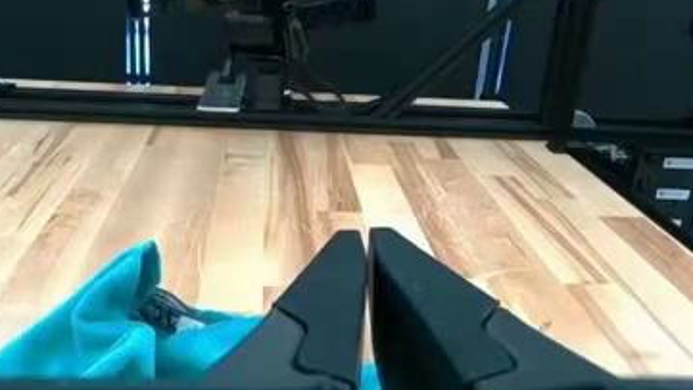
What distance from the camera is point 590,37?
753 millimetres

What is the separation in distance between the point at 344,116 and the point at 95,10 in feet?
2.947

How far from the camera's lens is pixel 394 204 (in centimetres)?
58.4

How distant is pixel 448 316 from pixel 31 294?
0.392 meters

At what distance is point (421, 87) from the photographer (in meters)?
0.819

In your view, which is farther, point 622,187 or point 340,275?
point 622,187

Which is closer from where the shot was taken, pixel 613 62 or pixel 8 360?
pixel 8 360

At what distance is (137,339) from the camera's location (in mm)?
315

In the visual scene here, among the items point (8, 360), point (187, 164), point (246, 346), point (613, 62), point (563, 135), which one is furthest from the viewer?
point (613, 62)

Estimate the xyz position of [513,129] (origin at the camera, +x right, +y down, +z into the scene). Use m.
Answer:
(0.213, -0.085, 0.804)

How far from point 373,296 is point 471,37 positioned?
2.458 feet

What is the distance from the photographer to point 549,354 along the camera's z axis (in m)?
0.066

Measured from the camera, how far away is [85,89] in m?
0.824

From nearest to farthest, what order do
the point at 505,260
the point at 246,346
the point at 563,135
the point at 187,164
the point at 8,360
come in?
the point at 246,346, the point at 8,360, the point at 505,260, the point at 187,164, the point at 563,135

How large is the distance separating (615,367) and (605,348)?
0.74 inches

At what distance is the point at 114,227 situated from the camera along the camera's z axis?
497 mm

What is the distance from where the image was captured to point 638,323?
0.429 meters

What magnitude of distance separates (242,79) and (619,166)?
1.630ft

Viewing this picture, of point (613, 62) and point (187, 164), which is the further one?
point (613, 62)

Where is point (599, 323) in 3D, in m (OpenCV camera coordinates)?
(0.167, 0.084, 0.425)

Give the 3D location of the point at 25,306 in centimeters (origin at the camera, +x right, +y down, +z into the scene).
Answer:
(-20.2, 7.0, 38.5)

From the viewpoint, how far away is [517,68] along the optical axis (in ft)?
4.517

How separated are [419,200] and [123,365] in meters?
0.350
